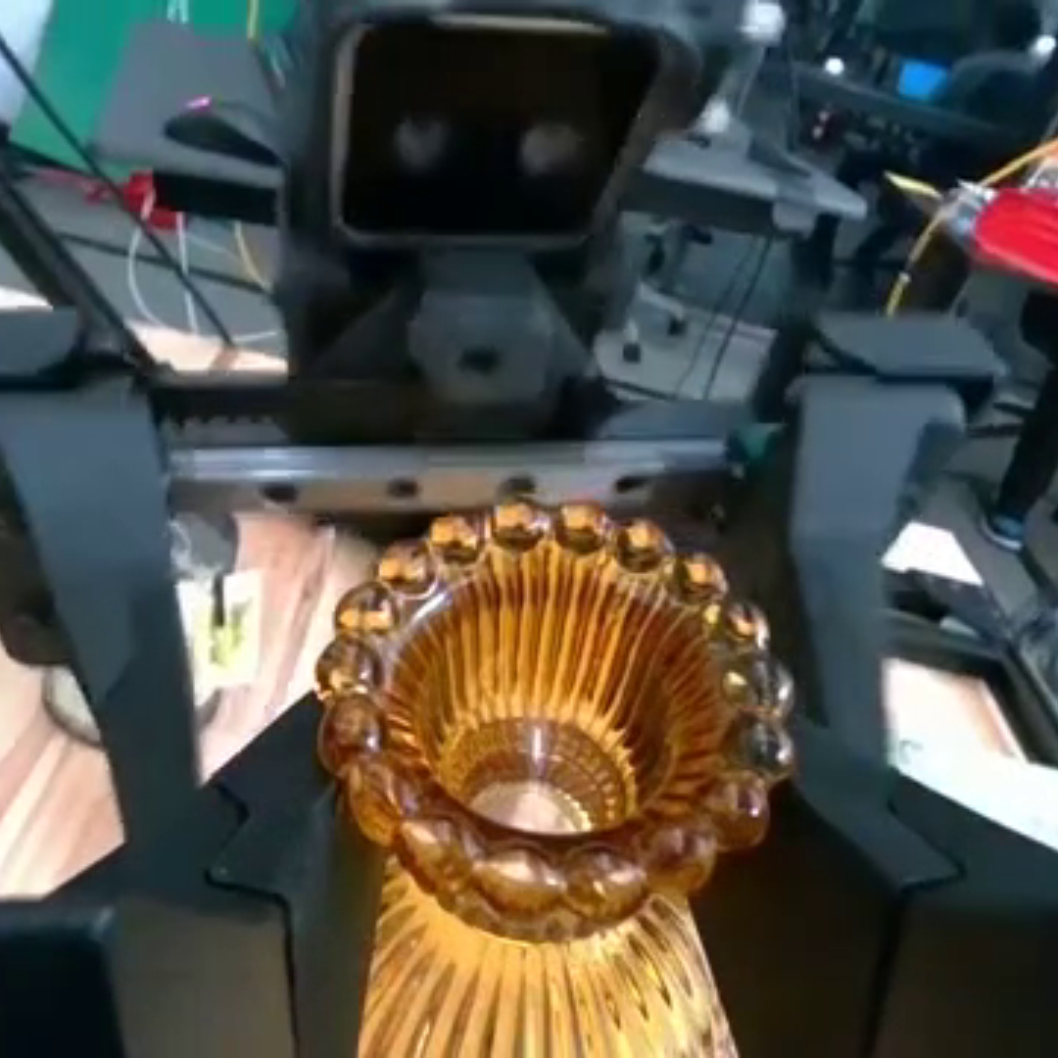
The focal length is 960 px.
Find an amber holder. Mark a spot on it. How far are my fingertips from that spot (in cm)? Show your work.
Where the fingertips would meet: at (542, 694), depth: about 10.9 cm
Amber holder: at (556, 750), depth: about 8.8 cm
Ahead = object depth - fingertip depth = 8.8 - 10.9 = -2.1 cm
Right of the fingertips: about -0.1 cm
Down from the fingertips: about 0.2 cm
Total distance = sqrt(ahead^2 + right^2 + down^2) = sqrt((-2.1)^2 + (-0.1)^2 + 0.2^2) = 2.1 cm
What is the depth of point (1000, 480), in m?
2.896
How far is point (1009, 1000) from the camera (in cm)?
4.9
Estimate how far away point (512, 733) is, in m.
0.088
